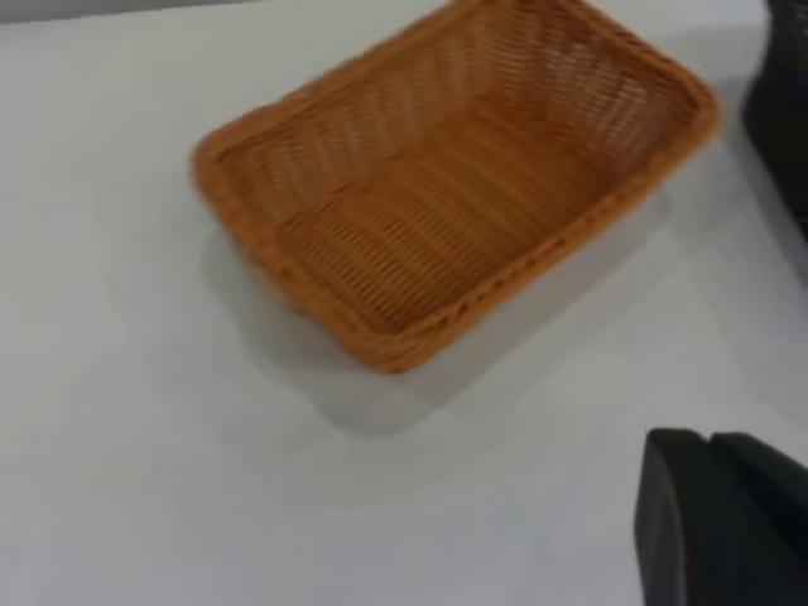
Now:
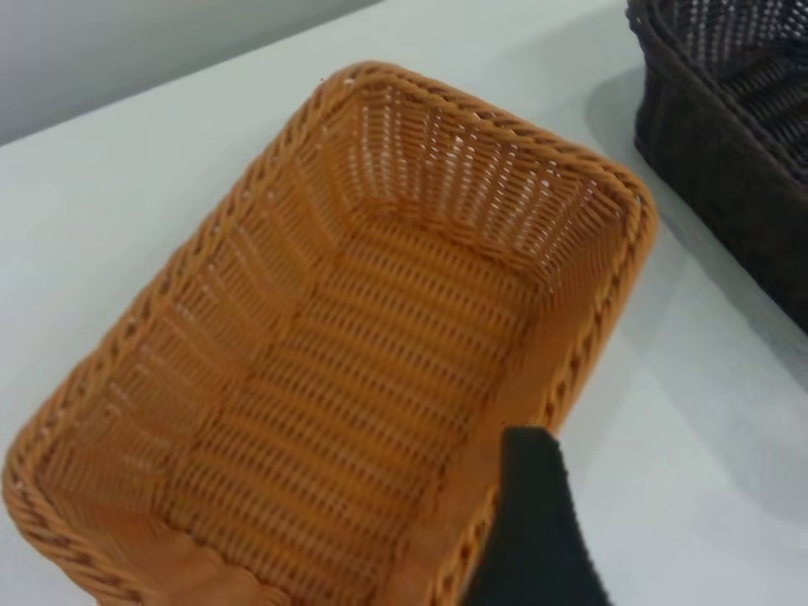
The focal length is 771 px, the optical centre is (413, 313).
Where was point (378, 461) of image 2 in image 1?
[447, 266]
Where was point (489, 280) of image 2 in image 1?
[574, 172]
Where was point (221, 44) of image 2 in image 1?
out of view
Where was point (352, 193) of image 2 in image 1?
[484, 81]
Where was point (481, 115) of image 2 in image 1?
[606, 26]
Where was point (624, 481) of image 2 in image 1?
[639, 340]
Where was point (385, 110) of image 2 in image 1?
[530, 15]
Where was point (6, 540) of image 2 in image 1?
[161, 247]
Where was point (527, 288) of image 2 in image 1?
[603, 184]
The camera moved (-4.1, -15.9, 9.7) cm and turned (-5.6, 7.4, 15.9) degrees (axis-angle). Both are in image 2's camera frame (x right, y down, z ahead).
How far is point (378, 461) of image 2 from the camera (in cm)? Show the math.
In image 1: (447, 266)
Lens distortion: small
Without the rotation = (447, 266) rotated by (5.6, -7.4, -15.9) degrees = (323, 196)
Disparity in y = 196 - 461 = -265 px
Pixels from centre = 196 - 313 = -117 px
Depth = (focal length * move down - pixels from centre * move ahead) / disparity = (771 * (-15.9) - (-117) * 9.7) / (-265) = (-12258.9 - (-1134.9)) / (-265) = -11124 / (-265) = 42.0 cm
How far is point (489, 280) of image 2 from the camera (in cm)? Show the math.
In image 1: (574, 172)
Lens distortion: small
Without the rotation = (574, 172) rotated by (5.6, -7.4, -15.9) degrees = (421, 70)
Disparity in y = 70 - 280 = -210 px
Pixels from centre = 70 - 313 = -243 px
Depth = (focal length * move down - pixels from centre * move ahead) / disparity = (771 * (-15.9) - (-243) * 9.7) / (-210) = (-12258.9 - (-2357.1)) / (-210) = -9901.8 / (-210) = 47.2 cm
